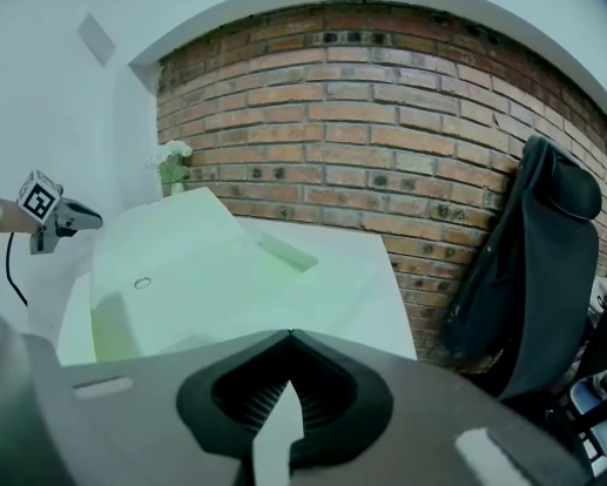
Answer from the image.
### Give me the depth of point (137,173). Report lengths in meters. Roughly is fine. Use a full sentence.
From where the picture was taken, point (137,173) is about 0.53 m away.

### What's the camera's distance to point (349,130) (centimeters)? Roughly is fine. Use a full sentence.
The estimated depth of point (349,130) from the camera is 42 cm.

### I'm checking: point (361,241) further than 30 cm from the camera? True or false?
True.

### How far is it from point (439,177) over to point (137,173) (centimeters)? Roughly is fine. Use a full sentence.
The distance separating point (439,177) and point (137,173) is roughly 106 cm.

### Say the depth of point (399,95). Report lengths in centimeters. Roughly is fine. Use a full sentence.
Measured from the camera, point (399,95) is 35 cm away.

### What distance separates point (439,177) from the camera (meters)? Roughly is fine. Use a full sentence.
In this image, the depth of point (439,177) is roughly 0.40 m.

